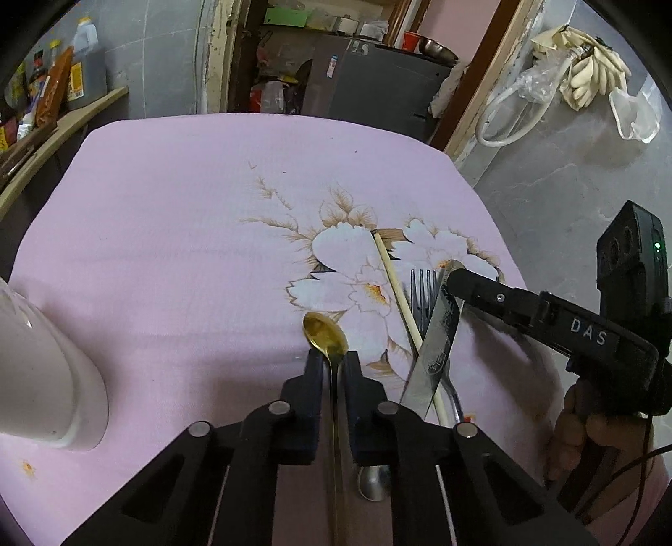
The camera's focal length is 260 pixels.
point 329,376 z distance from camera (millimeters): 117
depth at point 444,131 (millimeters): 668
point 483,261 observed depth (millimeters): 200
